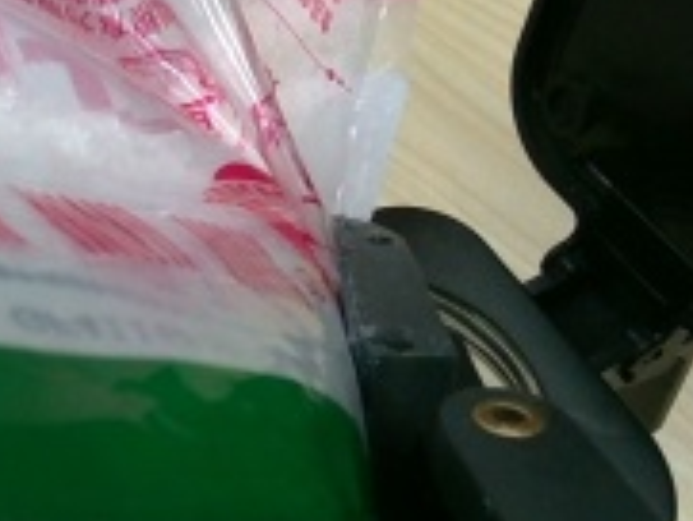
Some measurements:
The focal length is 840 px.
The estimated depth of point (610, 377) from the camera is 136 millimeters.
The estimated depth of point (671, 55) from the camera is 119 millimeters.
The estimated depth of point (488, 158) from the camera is 268 millimeters.
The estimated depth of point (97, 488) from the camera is 55 millimeters.
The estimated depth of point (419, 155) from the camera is 270 millimeters.
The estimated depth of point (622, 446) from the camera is 105 millimeters.
